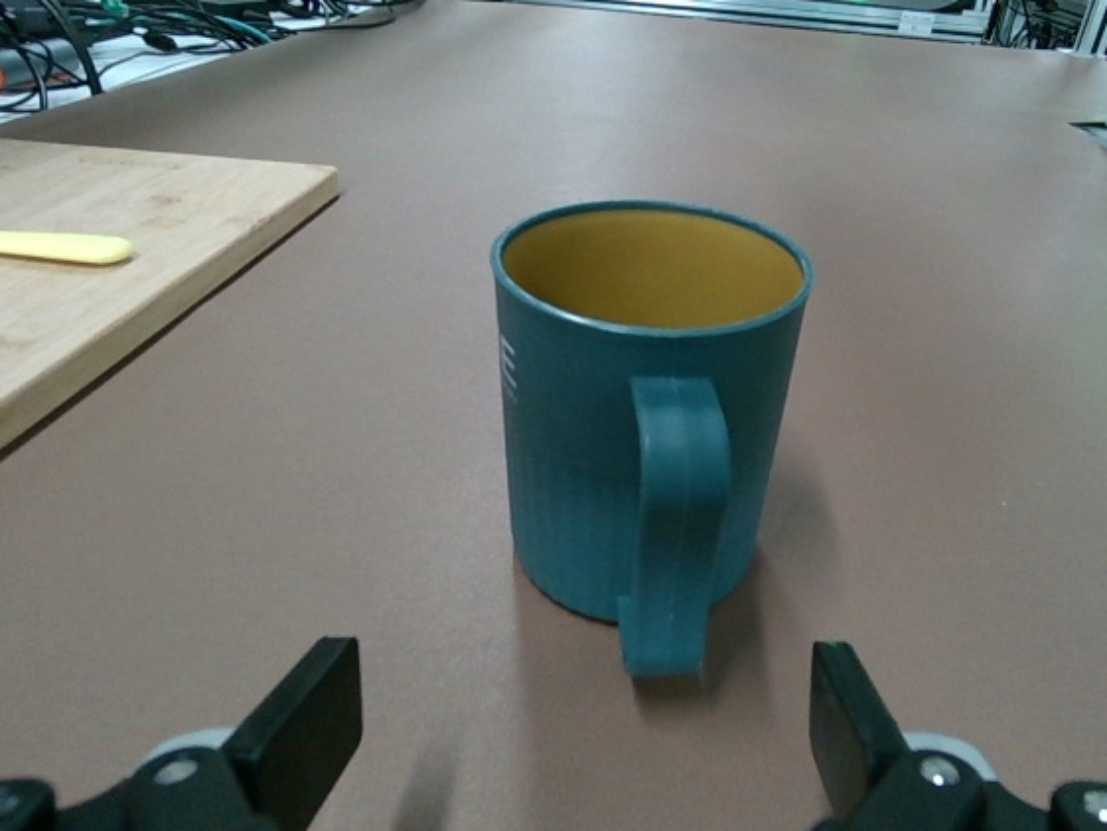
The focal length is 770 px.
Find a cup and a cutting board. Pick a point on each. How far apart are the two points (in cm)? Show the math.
Cup: at (616, 391), depth ≈ 16.9 cm
Cutting board: at (200, 218), depth ≈ 40.0 cm
Gap in the image plane ≈ 24.1 cm
Depth gap = 40.0 − 16.9 = 23.1 cm
Straight-line distance = √(gap in the image plane² + depth gap²) = √(24.1² + 23.1²) = 33.4 cm
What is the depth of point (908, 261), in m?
0.456
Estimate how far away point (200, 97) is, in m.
0.679
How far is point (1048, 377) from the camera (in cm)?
34.5
